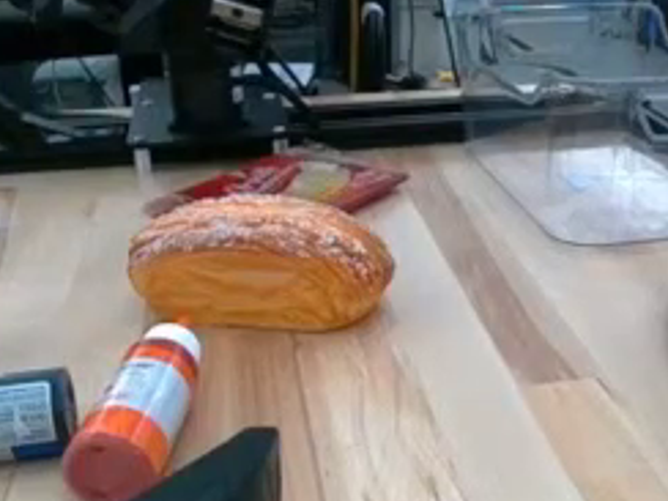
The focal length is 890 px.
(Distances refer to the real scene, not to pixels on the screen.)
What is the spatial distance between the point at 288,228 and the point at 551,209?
9.00 inches

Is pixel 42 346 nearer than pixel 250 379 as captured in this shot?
No

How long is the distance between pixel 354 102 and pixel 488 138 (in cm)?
12.4

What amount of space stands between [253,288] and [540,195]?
259mm

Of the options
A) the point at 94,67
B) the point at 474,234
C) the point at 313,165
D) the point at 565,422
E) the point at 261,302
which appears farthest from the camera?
the point at 94,67

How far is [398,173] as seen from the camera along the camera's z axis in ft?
2.148

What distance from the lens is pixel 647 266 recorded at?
20.39 inches

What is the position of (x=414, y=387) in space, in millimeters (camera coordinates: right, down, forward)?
(38, 64, 411)

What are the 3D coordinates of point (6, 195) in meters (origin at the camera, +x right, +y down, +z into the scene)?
(-0.234, -0.038, 0.670)

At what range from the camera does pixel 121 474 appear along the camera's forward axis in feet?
1.086

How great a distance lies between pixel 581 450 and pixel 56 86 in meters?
0.903

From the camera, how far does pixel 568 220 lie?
1.906 ft

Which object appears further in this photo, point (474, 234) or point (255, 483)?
point (474, 234)

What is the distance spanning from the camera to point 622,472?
1.131 feet

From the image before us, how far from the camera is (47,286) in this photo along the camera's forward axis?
1.737 feet

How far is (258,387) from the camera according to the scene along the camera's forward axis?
1.372 ft

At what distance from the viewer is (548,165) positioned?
0.683 metres

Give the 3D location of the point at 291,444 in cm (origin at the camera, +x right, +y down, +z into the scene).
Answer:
(-1.7, 8.2, 37.4)

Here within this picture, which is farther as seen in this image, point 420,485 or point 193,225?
point 193,225

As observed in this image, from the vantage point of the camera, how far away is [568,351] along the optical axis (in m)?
0.433

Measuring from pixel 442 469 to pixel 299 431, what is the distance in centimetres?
6.6

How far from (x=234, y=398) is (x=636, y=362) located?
193 mm

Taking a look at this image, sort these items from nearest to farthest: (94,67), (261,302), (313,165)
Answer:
(261,302)
(313,165)
(94,67)
